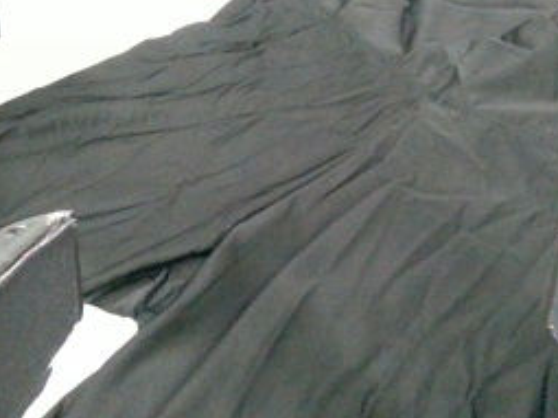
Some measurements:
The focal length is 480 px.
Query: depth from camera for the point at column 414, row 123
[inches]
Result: 10.0 inches
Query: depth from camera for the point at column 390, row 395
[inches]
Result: 7.1 inches
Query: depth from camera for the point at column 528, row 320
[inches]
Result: 7.5 inches
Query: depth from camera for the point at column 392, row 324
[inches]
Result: 7.7 inches
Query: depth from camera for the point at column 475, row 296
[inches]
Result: 7.9 inches
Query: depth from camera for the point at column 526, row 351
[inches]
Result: 7.2 inches
